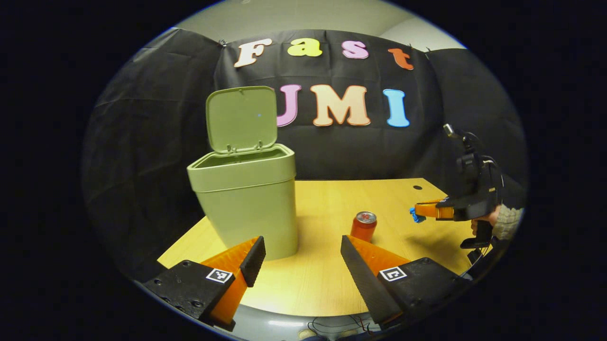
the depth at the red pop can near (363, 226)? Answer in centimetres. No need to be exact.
31cm
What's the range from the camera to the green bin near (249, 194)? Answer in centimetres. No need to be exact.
25cm
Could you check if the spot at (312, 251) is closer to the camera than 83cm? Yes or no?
yes
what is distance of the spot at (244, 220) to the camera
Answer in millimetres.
262mm
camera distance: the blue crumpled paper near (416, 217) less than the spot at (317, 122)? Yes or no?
yes
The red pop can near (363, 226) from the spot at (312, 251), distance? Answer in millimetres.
155mm
